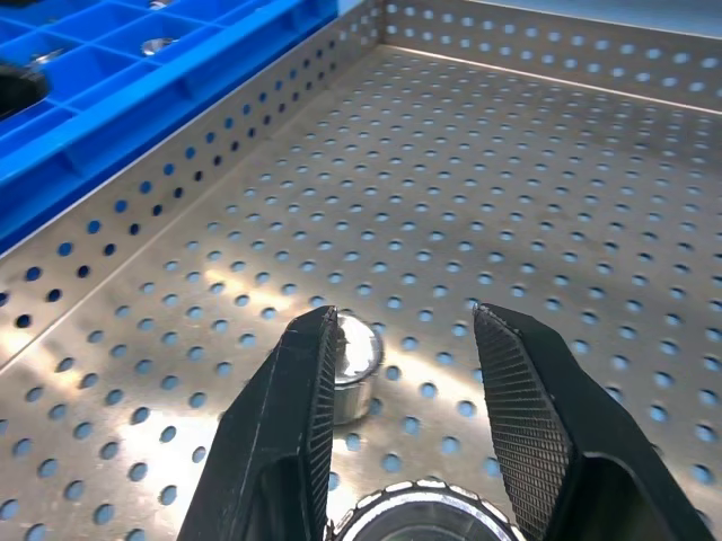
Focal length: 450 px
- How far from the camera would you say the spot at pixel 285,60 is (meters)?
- 0.275m, roughly.
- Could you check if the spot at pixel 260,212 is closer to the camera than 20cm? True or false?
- False.
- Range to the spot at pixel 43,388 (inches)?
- That's 7.1in.
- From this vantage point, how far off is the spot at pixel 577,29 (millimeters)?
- Roughly 299mm from the viewpoint.
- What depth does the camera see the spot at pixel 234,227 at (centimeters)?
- It's 23.7cm away.
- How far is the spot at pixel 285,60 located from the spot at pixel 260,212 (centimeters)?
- Around 10.3cm.
